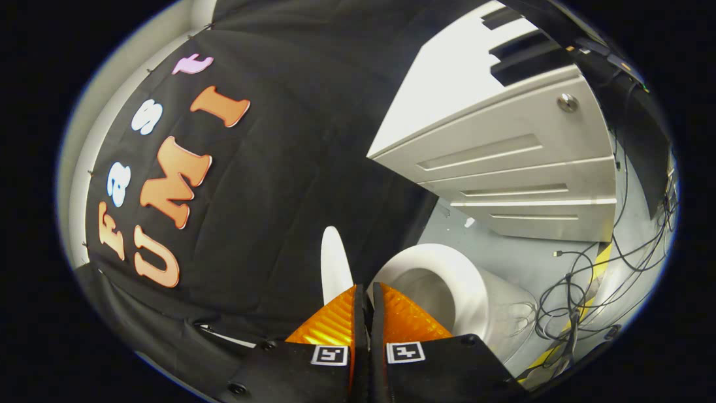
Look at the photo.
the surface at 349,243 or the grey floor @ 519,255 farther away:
surface at 349,243
